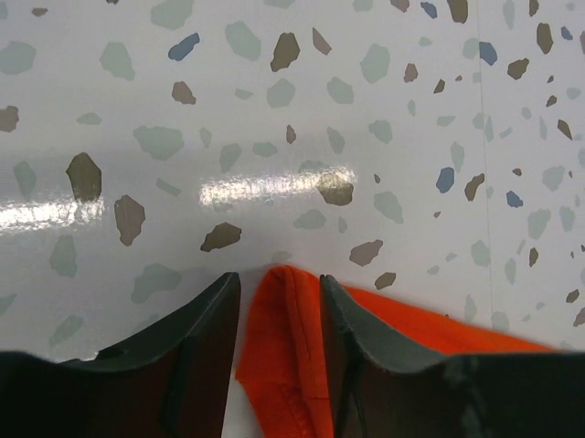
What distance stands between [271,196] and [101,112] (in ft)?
0.261

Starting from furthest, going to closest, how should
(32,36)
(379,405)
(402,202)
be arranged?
(402,202) > (32,36) > (379,405)

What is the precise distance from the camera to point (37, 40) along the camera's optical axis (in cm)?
13.5

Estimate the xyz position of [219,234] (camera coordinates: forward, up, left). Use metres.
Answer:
(0.164, -0.006, 0.036)

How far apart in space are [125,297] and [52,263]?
31 millimetres

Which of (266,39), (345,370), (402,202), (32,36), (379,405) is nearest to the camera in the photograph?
(379,405)

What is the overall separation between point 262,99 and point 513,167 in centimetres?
16.5

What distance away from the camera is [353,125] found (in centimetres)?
18.3

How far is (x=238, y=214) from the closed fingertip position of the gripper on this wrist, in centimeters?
3.9

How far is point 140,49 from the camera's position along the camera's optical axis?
0.484 ft

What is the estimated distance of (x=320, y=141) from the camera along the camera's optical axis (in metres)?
0.178

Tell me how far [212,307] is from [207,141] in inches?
3.32

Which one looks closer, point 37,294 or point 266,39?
point 37,294

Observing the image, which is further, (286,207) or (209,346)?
(286,207)

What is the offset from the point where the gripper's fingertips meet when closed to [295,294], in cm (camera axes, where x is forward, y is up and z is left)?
(2.1, -1.0, -0.7)

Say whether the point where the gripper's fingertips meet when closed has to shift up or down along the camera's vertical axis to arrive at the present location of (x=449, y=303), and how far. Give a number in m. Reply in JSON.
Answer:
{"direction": "down", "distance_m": 0.025}

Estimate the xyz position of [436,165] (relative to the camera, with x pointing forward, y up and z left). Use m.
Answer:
(0.203, 0.032, -0.079)

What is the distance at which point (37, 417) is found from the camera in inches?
1.41

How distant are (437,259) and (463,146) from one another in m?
0.069

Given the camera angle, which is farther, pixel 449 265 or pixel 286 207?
pixel 449 265

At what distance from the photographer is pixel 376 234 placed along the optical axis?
0.192 m

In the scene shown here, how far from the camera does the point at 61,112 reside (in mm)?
140

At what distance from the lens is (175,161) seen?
155mm

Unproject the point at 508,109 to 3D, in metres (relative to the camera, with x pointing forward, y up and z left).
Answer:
(0.219, 0.070, -0.131)

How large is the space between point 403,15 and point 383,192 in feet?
0.316

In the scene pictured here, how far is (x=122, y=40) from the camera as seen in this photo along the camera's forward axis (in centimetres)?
14.5

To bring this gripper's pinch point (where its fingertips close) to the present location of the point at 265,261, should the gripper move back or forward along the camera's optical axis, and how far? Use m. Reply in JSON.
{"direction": "forward", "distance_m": 0.024}
